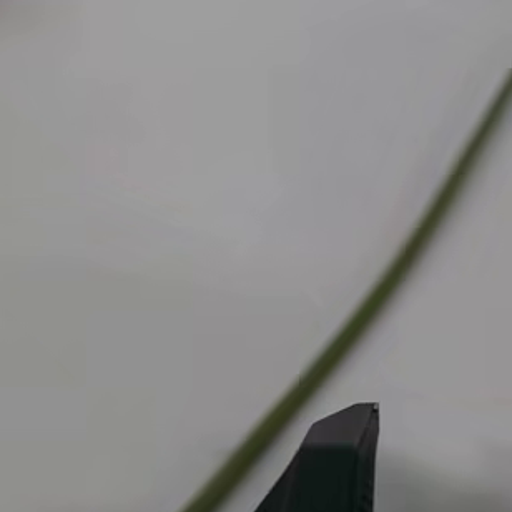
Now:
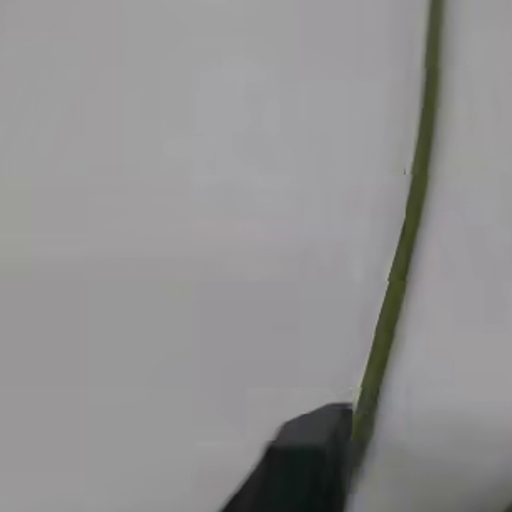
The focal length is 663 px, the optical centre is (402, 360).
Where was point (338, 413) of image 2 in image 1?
on the gripper
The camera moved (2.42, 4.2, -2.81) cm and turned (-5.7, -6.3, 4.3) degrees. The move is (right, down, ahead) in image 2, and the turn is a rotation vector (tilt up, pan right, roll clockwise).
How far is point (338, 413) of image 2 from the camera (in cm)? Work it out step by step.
Same point in image 1: it moves with the camera, so can't triangulate
Estimated depth ≈ 9.2 cm
